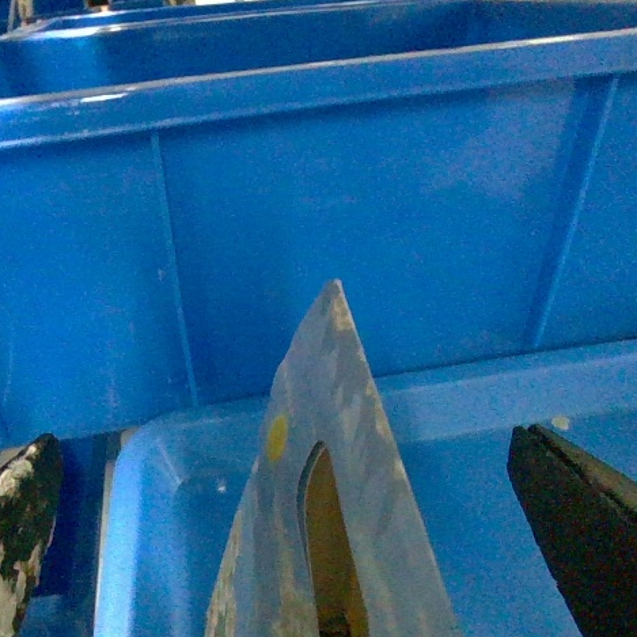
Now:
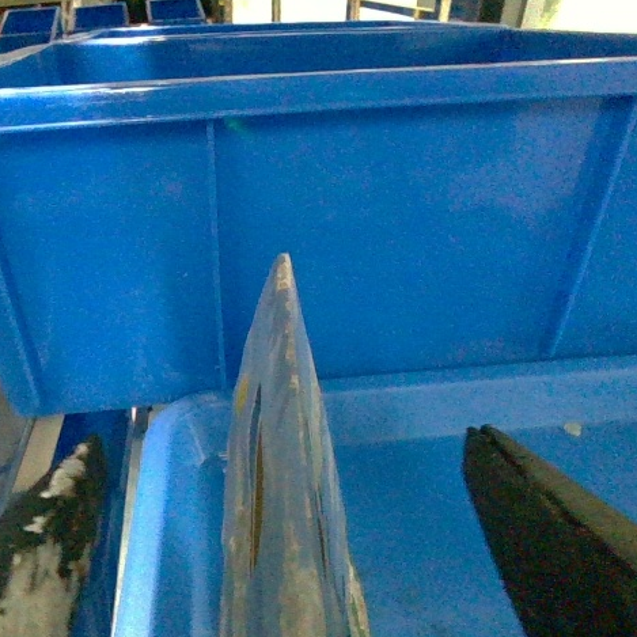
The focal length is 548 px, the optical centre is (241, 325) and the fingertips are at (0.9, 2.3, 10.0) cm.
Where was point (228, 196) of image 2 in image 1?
[185, 206]
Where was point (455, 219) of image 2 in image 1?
[432, 208]
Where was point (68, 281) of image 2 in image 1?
[18, 309]
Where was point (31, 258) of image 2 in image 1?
out of view
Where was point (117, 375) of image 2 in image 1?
[83, 401]
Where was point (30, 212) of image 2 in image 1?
out of view
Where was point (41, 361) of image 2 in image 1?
out of view
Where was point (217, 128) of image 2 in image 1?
[165, 136]
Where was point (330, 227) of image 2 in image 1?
[299, 227]
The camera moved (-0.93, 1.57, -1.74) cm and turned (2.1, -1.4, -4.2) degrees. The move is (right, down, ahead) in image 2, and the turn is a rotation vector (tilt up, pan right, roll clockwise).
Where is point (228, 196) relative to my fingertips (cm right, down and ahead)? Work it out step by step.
Same point in image 1: (185, 206)
Lens distortion: small
With the camera's turn undone = (185, 206) rotated by (-2.1, 1.4, 4.2) degrees = (207, 224)
Parallax in y = 224 − 196 = 28 px
Pixels from centre = 224 − 325 = -101 px
Depth = (focal length × move down − pixels from centre × move ahead) / parallax = (548 × 1.57 − (-101) × (-1.74)) / 28 = (860.36 − 175.74) / 28 = 684.62 / 28 = 24.5 cm
Right of the camera = (x − centre x) × depth / focal length = (228 − 241) × 24.5 / 548 = -0.6 cm
Down from the camera = (y − centre y) × depth / focal length = (196 − 325) × 24.5 / 548 = -5.8 cm
From the fingertips = (right, down, depth) − fingertips = (-0.6, -5.8, 24.5) − (0.9, 2.3, 10.0) = (-1.5, -8.1, 14.5) cm
Between the fingers? no
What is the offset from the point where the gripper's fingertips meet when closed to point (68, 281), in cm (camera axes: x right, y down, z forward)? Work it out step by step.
Same point in image 1: (18, 309)
Lens distortion: small
With the camera's turn undone = (18, 309) rotated by (-2.1, 1.4, 4.2) degrees = (35, 313)
Parallax in x = 35 − 68 = -33 px
Pixels from centre = 35 − 241 = -206 px
Depth = (focal length × move right − pixels from centre × move ahead) / parallax = (548 × (-0.93) − (-206) × (-1.74)) / (-33) = (-509.64 − 358.44) / (-33) = -868.08 / (-33) = 26.3 cm
Right of the camera = (x − centre x) × depth / focal length = (68 − 241) × 26.3 / 548 = -8.3 cm
Down from the camera = (y − centre y) × depth / focal length = (281 − 325) × 26.3 / 548 = -2.1 cm
From the fingertips = (right, down, depth) − fingertips = (-8.3, -2.1, 26.3) − (0.9, 2.3, 10.0) = (-9.2, -4.4, 16.3) cm
Between the fingers? no
